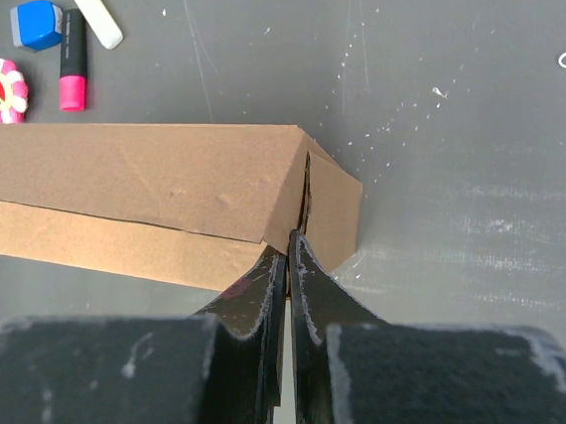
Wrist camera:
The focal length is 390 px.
Depth comparison of the pink-tipped marker at (72, 85) and the box at (181, 205): the farther is the pink-tipped marker.
The physical width of the pink-tipped marker at (72, 85) comes out to 1 inch.
Tip to tip, the pink-tipped marker at (72, 85) measures about 4 inches.
From the viewpoint of this photo, the blue eraser at (37, 19) is 16 inches away.
